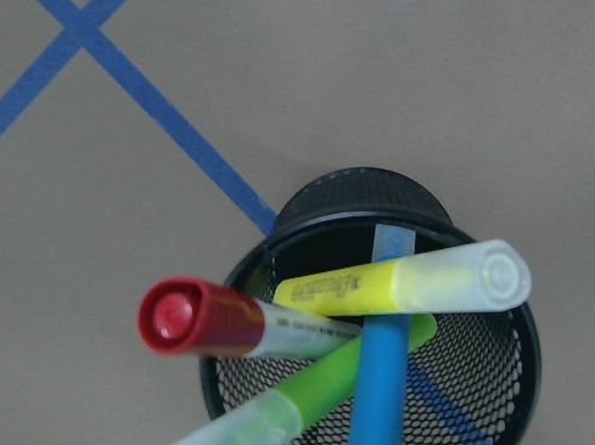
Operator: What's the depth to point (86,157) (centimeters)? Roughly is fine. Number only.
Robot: 24
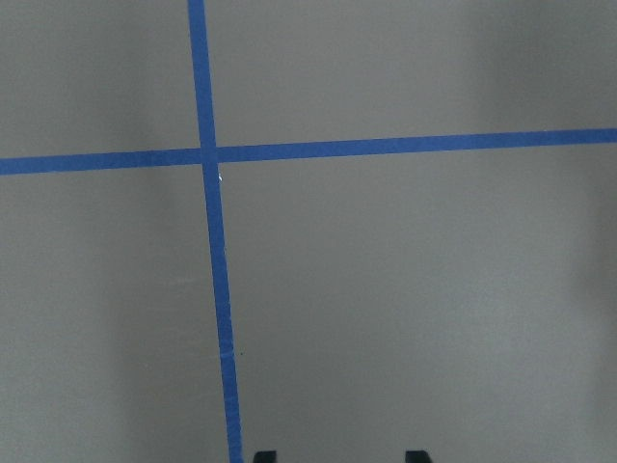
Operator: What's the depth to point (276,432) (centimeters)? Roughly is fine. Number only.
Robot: 33
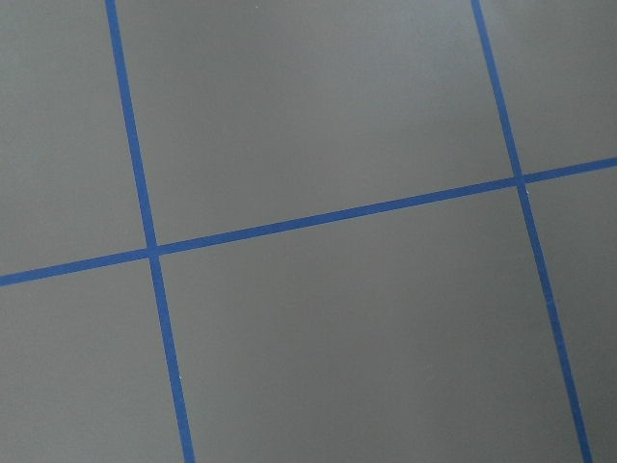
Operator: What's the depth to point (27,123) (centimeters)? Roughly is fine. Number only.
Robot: 46
